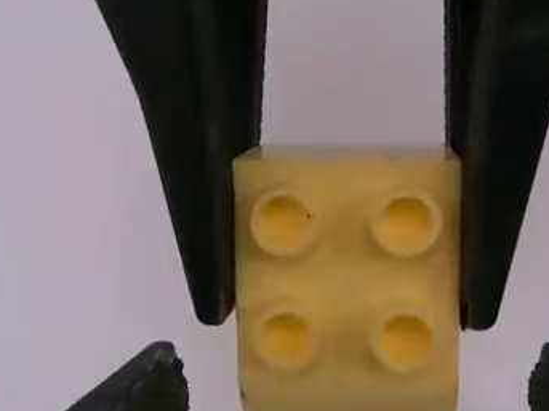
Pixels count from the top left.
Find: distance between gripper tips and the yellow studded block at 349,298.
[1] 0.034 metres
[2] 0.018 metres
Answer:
2
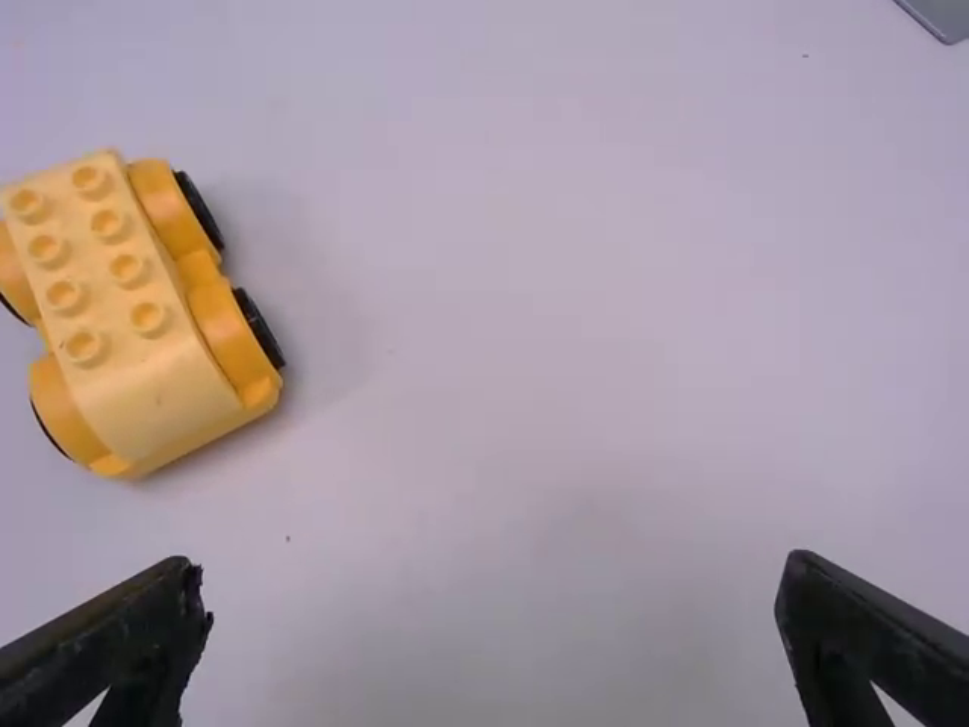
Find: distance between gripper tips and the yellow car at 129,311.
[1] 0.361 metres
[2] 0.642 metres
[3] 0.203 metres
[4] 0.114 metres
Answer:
4
